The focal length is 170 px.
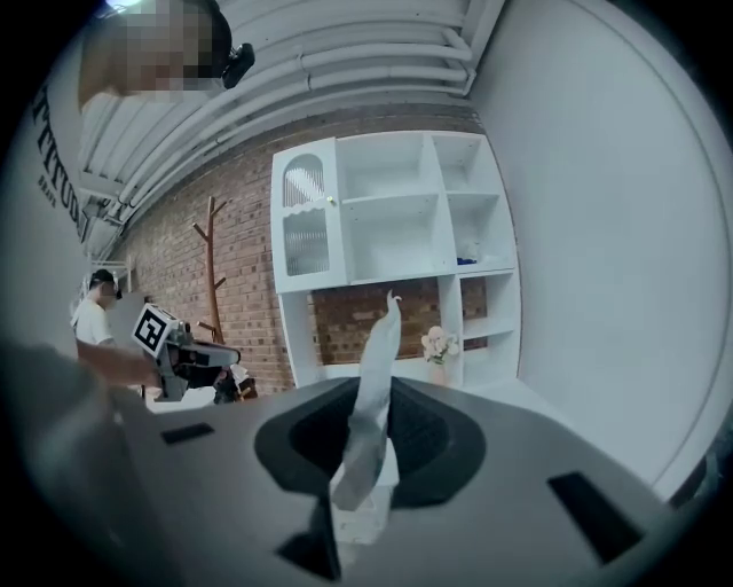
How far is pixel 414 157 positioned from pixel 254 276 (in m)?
1.147

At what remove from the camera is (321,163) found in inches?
23.72

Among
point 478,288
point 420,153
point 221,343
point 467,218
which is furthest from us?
point 478,288

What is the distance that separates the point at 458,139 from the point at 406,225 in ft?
1.618

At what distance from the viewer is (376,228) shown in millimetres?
845

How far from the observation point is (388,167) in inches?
32.28

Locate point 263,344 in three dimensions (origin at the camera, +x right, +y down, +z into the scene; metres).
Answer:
(-0.716, 0.340, 0.989)

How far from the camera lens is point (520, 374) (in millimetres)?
914

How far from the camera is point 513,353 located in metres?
0.626

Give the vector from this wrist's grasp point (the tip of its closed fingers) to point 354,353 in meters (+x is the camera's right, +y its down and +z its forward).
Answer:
(-0.108, 0.303, 0.859)

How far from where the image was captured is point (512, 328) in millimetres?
625

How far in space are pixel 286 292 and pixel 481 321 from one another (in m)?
0.917

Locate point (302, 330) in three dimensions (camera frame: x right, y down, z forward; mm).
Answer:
(-347, 188, 795)

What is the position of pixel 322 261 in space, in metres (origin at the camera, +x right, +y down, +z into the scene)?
(-0.194, -0.113, 0.626)

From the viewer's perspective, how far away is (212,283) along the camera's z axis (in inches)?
22.36

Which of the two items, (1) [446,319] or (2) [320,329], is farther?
(2) [320,329]

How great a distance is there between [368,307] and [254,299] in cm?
72.8

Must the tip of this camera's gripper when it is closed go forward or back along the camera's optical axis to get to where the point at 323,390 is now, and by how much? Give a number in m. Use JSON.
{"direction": "back", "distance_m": 0.021}

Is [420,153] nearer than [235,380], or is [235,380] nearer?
[235,380]

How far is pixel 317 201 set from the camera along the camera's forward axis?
608 millimetres

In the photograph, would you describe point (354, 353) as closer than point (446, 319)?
No

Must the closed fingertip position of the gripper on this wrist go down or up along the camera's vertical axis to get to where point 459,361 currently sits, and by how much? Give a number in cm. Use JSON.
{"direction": "down", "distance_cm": 22.8}

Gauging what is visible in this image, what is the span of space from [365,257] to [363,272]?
0.076m

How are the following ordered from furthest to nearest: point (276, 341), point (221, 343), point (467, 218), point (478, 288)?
point (276, 341) → point (478, 288) → point (467, 218) → point (221, 343)

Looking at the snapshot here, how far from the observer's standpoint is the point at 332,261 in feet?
2.023

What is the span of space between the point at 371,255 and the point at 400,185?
0.410m

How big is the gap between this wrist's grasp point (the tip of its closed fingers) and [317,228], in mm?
630
